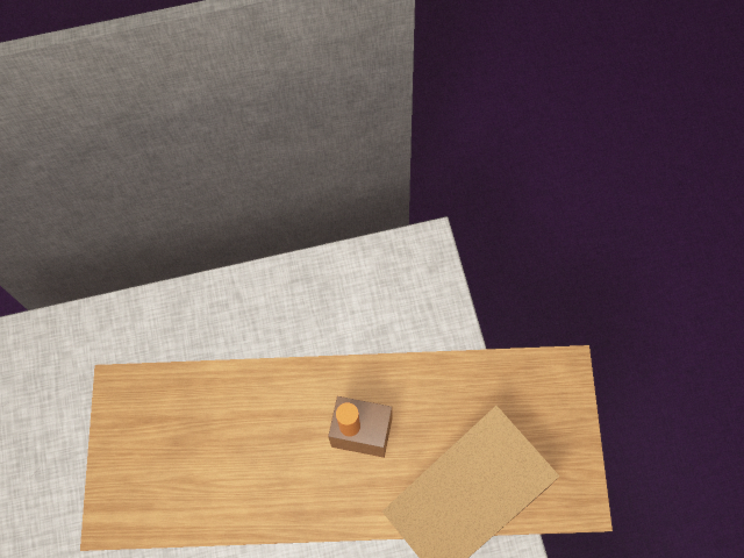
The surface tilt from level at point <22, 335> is 0 deg.
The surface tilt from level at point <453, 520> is 24 deg.
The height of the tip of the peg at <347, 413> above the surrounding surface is 6 centimeters.
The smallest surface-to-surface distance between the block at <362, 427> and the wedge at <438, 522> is 5 centimeters.
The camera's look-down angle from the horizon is 69 deg.
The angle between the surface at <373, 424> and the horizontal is 0 deg.
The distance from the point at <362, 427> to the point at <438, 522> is 15 centimeters.
